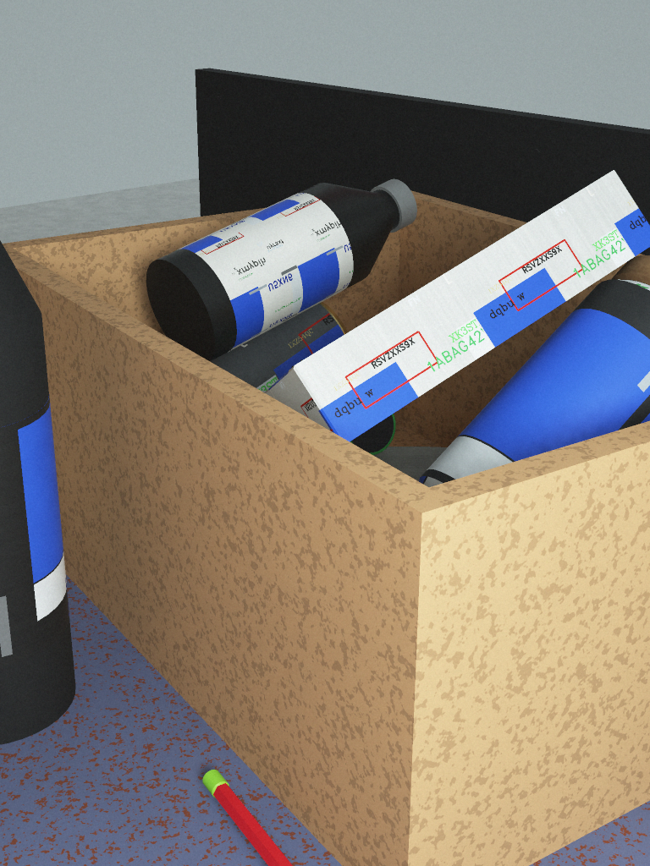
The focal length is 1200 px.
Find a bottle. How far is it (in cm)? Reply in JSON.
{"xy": [273, 264], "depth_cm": 65.6}
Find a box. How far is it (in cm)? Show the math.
Location: (466, 311)
Edges: (437, 278), (485, 353)
Size in the image = sqrt((485 - 437)**2 + (353 - 278)**2) = 89 px
Physical size ~ 3.6 cm
Distance from the camera = focal length * physical size / size in the image = 1200 * 3.6 / 89 = 48.5 cm
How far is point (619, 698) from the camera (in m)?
0.46
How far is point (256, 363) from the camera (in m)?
0.69
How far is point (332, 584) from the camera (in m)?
0.42
